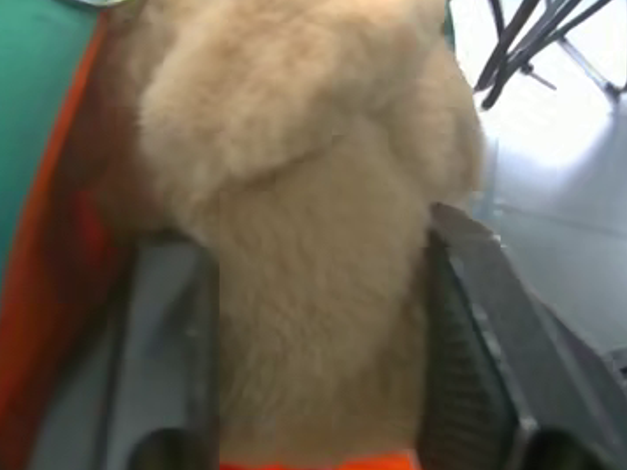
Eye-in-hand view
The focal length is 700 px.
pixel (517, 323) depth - 0.075 meters
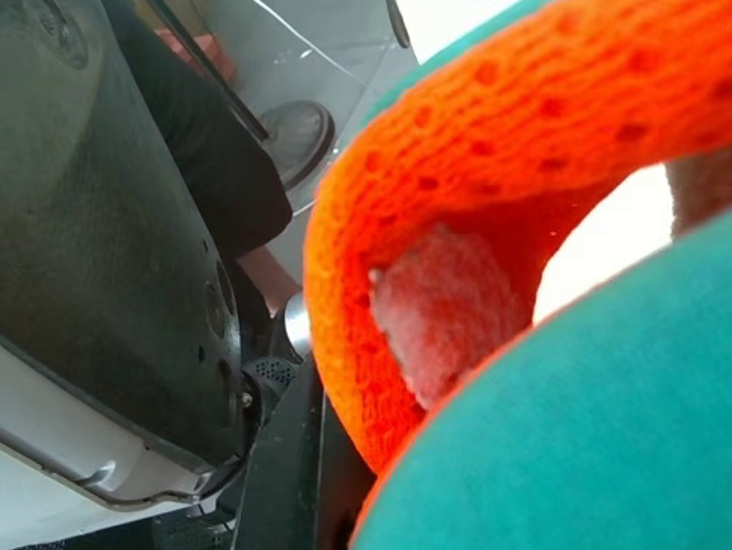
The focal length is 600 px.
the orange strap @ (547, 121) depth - 0.055 meters
